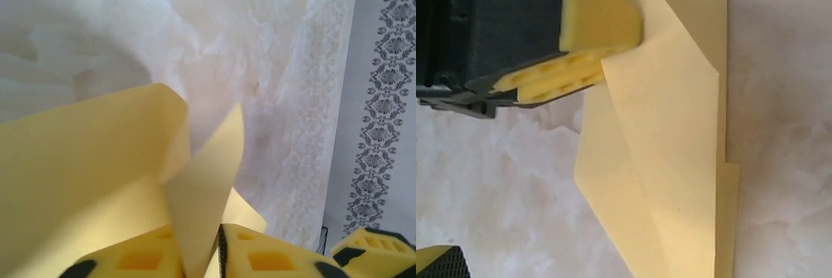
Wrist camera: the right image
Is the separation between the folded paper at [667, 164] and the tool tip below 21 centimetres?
Yes.
